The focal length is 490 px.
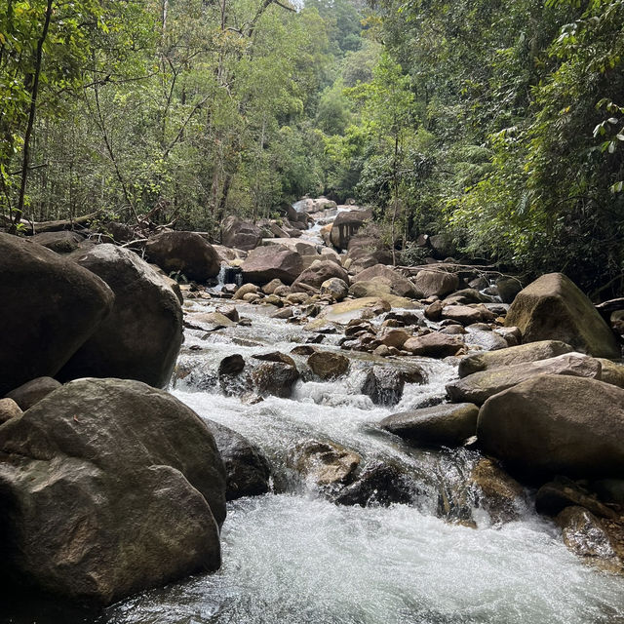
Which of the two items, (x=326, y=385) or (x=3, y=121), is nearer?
(x=3, y=121)

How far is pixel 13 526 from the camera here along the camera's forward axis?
2.53m

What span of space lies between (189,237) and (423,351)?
32.7ft

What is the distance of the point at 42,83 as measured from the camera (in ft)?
20.9

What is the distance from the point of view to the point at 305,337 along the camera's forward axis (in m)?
10.4

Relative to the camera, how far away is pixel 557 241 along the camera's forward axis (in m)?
10.3

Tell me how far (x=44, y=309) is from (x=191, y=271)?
1302cm

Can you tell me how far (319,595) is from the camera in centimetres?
299

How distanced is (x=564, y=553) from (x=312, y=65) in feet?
134

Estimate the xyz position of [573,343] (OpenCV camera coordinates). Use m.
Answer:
(4.28, 0.52, 7.94)

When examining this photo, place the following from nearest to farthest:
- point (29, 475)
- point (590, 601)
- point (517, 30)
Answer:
point (29, 475)
point (590, 601)
point (517, 30)

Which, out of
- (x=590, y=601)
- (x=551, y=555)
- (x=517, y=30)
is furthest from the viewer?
(x=517, y=30)

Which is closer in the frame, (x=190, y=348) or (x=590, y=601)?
(x=590, y=601)

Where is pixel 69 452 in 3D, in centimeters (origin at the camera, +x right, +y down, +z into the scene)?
(-138, 80, 277)

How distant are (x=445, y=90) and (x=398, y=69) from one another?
2.62 meters

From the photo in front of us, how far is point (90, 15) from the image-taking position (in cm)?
763

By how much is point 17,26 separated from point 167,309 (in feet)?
10.1

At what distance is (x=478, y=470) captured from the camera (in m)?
4.84

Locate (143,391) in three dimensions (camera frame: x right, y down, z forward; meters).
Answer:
(-1.15, 0.54, 3.32)

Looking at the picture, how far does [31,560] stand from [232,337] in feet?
23.3

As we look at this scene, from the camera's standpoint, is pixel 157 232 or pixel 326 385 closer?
pixel 326 385

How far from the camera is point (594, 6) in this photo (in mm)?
6008

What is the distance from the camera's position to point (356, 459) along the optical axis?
15.6 feet
